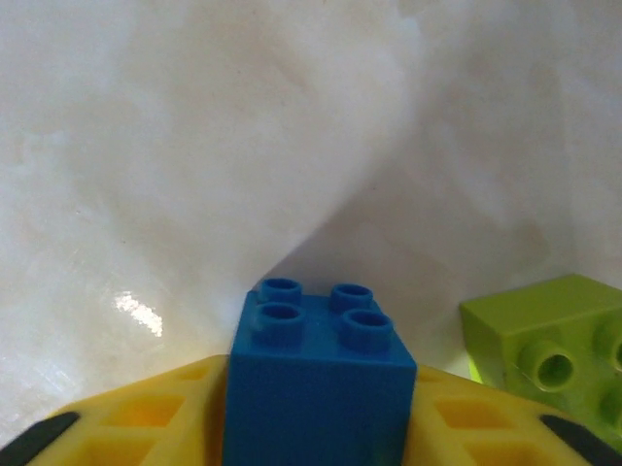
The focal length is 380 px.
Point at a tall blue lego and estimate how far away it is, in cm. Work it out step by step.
Location: (323, 371)
Endpoints: (229, 371), (414, 379)
Span in pixels = √((414 − 229)² + (379 − 371)²) = 185 px
Physical span ≈ 3.2 cm
Depth = focal length × physical span ÷ span in pixels = 380 × 3.2 ÷ 185 = 6.6 cm
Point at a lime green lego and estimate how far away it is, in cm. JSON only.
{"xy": [542, 342], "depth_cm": 7.8}
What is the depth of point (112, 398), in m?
0.069
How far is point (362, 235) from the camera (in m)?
0.092
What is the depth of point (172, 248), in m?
0.090
